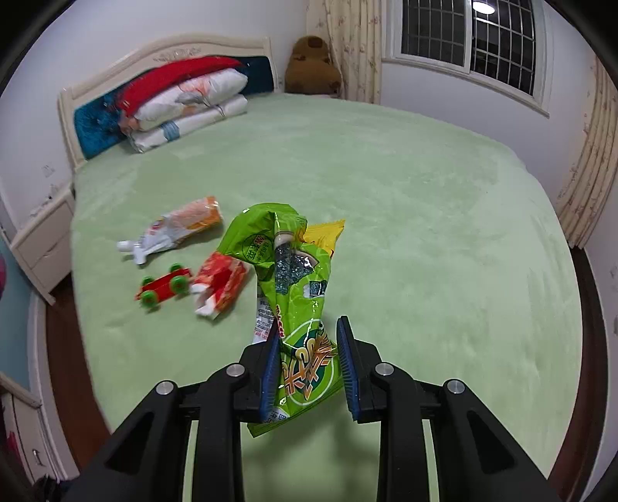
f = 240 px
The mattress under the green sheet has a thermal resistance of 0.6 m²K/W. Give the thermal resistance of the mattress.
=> 0.6 m²K/W
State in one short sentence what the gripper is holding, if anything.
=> The gripper is holding a shiny green snack bag.
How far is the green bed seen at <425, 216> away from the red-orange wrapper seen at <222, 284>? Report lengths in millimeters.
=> 295
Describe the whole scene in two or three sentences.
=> This is a bedroom with a large bed covered in a pale green sheet, with folded bedding piled by the headboard and a brown stuffed toy near the curtain. A black gripper reaches in from the bottom of the view, and a few small packets and a red and green toy lie on the bed. A barred window with patterned curtains is in the background.
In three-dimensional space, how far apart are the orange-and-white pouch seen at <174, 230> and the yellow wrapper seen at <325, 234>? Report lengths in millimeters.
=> 218
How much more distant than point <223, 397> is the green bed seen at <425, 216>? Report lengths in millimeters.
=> 265
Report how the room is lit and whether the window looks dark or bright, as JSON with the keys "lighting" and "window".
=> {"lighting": "evenly lit indoors", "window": "dark"}
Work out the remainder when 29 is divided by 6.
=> The remainder is 5.
